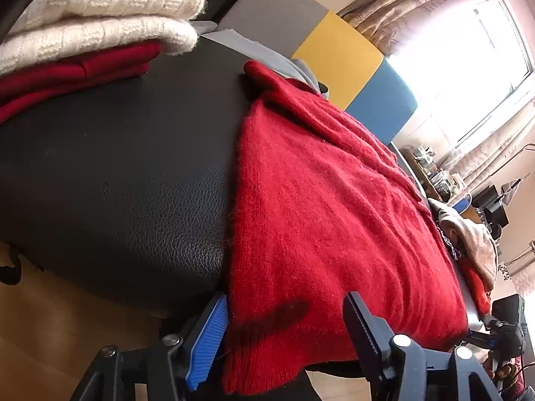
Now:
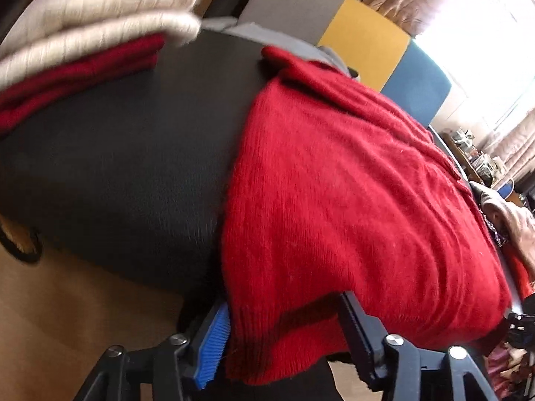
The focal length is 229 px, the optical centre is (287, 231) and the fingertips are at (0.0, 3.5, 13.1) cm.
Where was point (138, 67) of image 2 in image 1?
[130, 75]
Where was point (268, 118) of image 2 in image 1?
[260, 148]
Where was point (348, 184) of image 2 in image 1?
[329, 216]
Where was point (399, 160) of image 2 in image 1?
[369, 188]
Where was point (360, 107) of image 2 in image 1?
[336, 134]
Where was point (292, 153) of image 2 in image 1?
[283, 186]
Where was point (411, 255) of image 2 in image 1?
[381, 279]
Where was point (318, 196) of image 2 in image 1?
[307, 230]
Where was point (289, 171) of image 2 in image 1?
[282, 207]
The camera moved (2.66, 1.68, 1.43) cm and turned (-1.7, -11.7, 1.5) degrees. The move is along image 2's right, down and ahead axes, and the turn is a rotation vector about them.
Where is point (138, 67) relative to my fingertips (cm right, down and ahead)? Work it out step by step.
Match in image 1: (130, 75)
Lens distortion: significant, but it mostly cancels in the depth
With the camera's turn undone = (130, 75) rotated by (1.7, 11.7, -1.5) degrees = (185, 86)
Shift in x = 185 - 138 = 47 px
Pixels from centre = 185 - 287 = -102 px
Depth = (focal length * move right - pixels from centre * move ahead) / shift = (229 * 2.66 - (-102) * 1.43) / 47 = (609.14 - (-145.86)) / 47 = 755 / 47 = 16.1 cm
Right of the camera ~ -16.3 cm
Down from the camera ~ -18.1 cm
From the fingertips = (right, down, depth) - fingertips = (-16.3, -18.1, 16.1) - (0.0, 3.5, 13.1) = (-16.3, -21.6, 3.0) cm
If I closed now, would that point be between the fingertips? no
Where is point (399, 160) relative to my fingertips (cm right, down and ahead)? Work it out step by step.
Match in image 1: (369, 188)
Lens distortion: too large to triangulate
Depth ~ 22.5 cm
Right of the camera ~ 12.6 cm
Down from the camera ~ -7.9 cm
From the fingertips = (right, down, depth) - fingertips = (12.6, -7.9, 22.5) - (0.0, 3.5, 13.1) = (12.6, -11.4, 9.4) cm
If I closed now, would that point be between the fingertips? no
